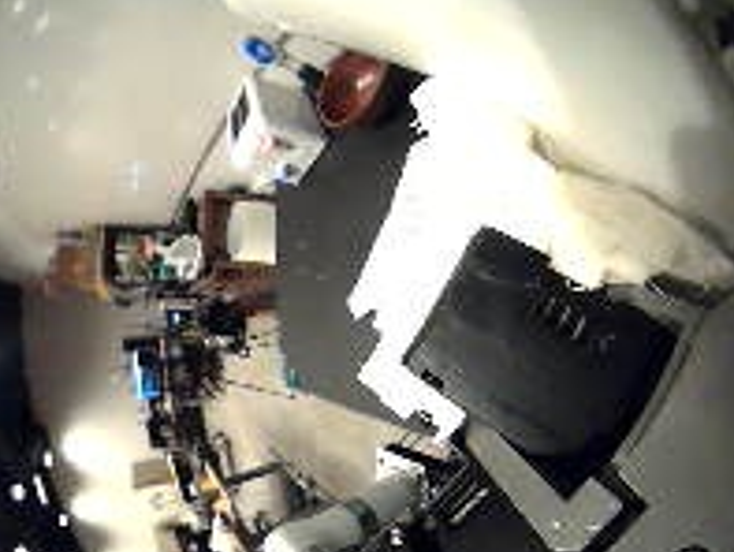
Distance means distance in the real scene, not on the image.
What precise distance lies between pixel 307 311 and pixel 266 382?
7.651ft

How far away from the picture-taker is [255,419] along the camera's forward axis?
287.0 centimetres

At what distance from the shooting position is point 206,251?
4.216ft

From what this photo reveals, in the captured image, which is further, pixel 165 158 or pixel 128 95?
pixel 165 158

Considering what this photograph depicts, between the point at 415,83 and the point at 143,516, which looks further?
the point at 143,516

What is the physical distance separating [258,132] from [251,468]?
13.183 ft

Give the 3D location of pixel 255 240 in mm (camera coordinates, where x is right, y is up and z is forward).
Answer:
(-498, 166, 1211)

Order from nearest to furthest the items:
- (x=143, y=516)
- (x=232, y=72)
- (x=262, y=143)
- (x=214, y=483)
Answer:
(x=262, y=143)
(x=232, y=72)
(x=214, y=483)
(x=143, y=516)

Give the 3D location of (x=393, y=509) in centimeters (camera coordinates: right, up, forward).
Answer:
(6.1, -45.1, 44.3)

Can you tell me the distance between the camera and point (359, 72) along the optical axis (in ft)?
1.712

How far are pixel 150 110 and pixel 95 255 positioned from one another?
1529 millimetres

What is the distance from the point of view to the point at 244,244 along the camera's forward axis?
3.889 ft

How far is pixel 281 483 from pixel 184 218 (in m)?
2.790

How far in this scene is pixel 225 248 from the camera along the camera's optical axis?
1367mm

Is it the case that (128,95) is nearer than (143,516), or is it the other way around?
(128,95)

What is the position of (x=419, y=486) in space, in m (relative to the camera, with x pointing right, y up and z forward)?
(0.120, -0.441, 0.499)

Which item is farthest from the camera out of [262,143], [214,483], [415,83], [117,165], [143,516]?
[143,516]

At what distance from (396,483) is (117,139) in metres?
1.503

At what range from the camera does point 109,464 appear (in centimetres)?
355.8

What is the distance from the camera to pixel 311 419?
2048 mm

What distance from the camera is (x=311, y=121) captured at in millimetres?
652

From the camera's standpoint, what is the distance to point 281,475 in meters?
2.478

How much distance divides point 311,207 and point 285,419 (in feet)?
7.622
